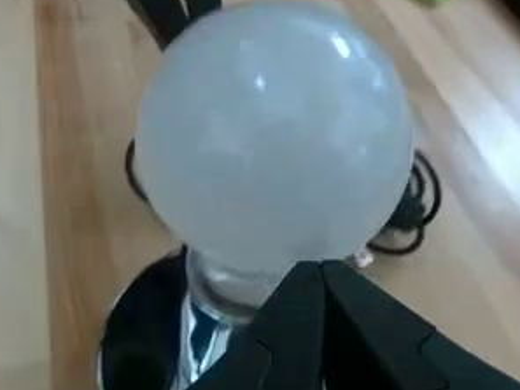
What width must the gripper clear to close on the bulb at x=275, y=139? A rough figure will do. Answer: Approximately 7 centimeters.
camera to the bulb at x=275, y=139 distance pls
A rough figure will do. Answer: Approximately 13 centimeters.
